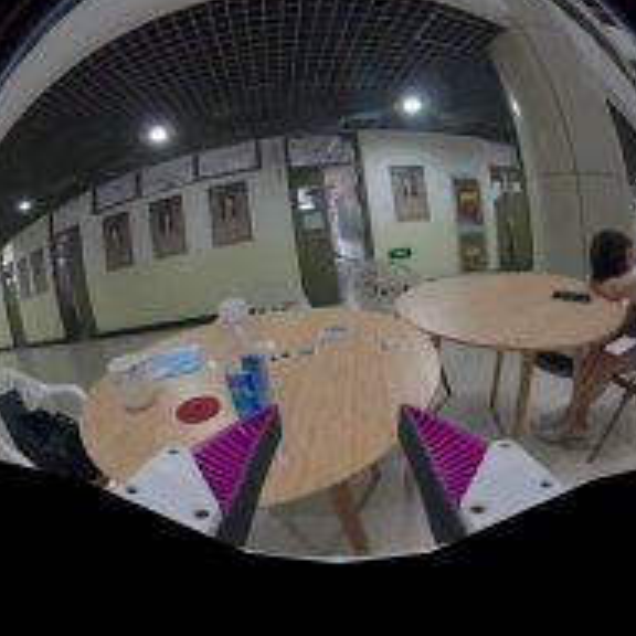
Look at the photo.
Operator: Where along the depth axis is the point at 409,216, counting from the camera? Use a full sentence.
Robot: The distance from the camera to the point at 409,216 comes out to 4.32 meters.
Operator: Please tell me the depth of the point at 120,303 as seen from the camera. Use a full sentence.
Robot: The distance from the camera to the point at 120,303 is 4.11 meters.
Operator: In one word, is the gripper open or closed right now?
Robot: Open
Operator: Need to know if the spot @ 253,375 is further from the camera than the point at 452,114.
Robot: no
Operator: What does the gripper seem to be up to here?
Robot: Possibly about to handle tabletop items
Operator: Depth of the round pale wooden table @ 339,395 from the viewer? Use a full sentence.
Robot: The distance from the camera to the round pale wooden table @ 339,395 is 0.50 meters.
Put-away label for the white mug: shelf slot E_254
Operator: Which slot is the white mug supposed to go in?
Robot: Shelf slot E_254
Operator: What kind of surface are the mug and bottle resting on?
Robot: A round wooden tabletop
